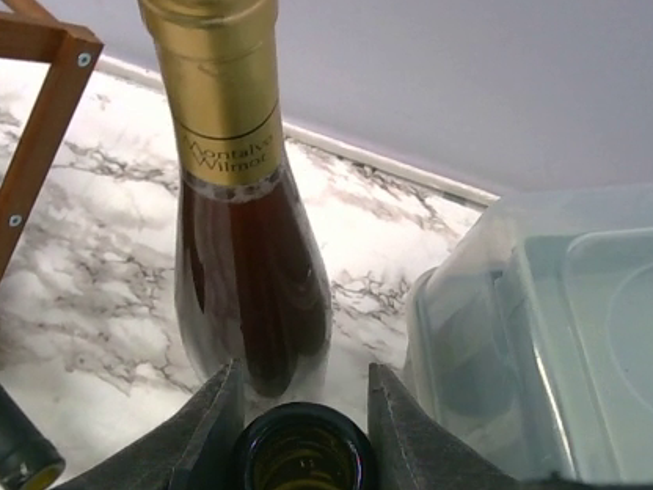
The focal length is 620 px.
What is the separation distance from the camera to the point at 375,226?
47.0cm

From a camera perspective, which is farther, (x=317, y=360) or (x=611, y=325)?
(x=317, y=360)

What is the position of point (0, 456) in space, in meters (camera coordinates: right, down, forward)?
(-0.159, 0.103, 0.293)

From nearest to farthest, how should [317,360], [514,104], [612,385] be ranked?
[612,385] < [317,360] < [514,104]

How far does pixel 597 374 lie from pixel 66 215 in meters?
0.39

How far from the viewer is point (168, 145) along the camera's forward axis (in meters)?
0.50

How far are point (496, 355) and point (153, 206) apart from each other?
1.013 feet

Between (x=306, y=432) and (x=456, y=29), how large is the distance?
12.91 inches

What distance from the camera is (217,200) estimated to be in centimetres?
17.9

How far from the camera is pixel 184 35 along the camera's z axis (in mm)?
128

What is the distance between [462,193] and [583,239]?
26.3 centimetres

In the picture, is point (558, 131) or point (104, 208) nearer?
point (558, 131)

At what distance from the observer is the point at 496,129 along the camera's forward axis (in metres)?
0.45

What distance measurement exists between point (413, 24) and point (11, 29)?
0.23 m

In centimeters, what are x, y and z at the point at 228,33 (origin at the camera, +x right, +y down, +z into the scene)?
(-2.0, -4.2, 12.8)

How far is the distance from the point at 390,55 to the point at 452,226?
0.13m

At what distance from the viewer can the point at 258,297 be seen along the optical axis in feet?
0.73

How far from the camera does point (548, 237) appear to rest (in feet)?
0.76

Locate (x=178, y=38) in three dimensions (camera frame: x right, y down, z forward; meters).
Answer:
(-0.030, -0.041, 0.128)

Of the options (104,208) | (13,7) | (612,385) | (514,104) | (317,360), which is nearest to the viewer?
(612,385)

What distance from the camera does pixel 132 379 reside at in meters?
0.41

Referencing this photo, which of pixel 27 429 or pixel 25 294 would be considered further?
pixel 25 294

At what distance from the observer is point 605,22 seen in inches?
13.85
